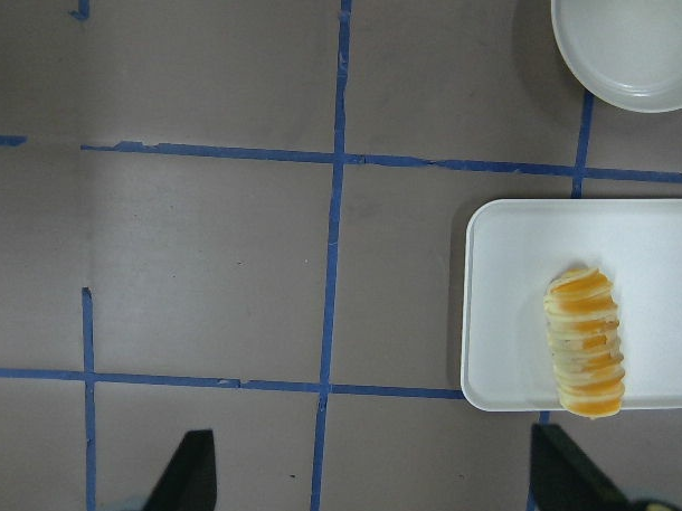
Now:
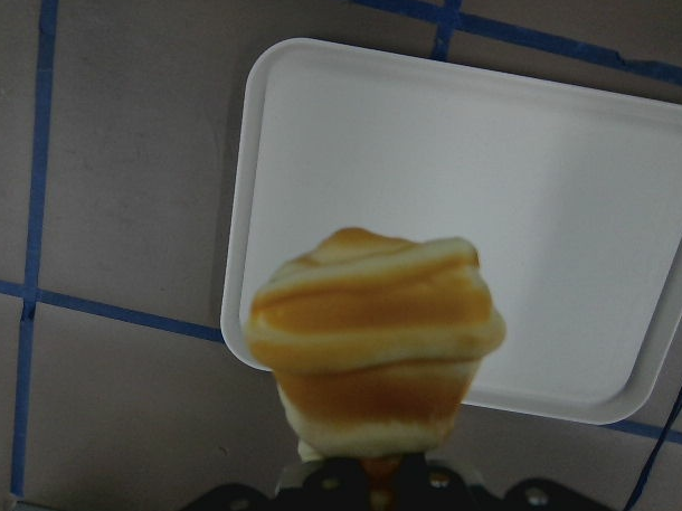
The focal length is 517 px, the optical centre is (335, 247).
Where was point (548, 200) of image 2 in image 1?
[658, 268]
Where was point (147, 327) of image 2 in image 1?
[404, 397]
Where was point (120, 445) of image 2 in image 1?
[388, 487]
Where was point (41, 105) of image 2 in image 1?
[330, 264]
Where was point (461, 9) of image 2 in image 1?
[586, 166]
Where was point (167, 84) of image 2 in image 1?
[410, 239]
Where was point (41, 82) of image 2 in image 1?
[330, 250]
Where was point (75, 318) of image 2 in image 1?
[355, 399]
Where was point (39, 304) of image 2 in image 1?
[330, 394]
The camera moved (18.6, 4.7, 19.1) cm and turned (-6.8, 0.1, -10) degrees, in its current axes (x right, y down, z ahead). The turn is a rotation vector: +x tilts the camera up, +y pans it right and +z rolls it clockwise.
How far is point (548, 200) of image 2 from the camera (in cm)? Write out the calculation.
In image 1: (658, 268)
Lens distortion: small
Without the rotation = (658, 268) rotated by (6.8, -0.1, 10) degrees = (652, 262)
Disparity in x = 652 - 548 = 104 px
Pixels from centre = 652 - 335 = 317 px
Depth = (focal length · move right - pixels from centre · move ahead) / disparity = (517 · 18.6 - 317 · 19.1) / 104 = (9616.2 - 6054.7) / 104 = 3561.5 / 104 = 34.2 cm
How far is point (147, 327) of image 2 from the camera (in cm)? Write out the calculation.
In image 1: (404, 397)
Lens distortion: small
Without the rotation = (404, 397) rotated by (6.8, -0.1, 10) degrees = (380, 342)
Disparity in x = 380 - 147 = 233 px
Pixels from centre = 380 - 335 = 45 px
Depth = (focal length · move right - pixels from centre · move ahead) / disparity = (517 · 18.6 - 45 · 19.1) / 233 = (9616.2 - 859.5) / 233 = 8756.7 / 233 = 37.6 cm
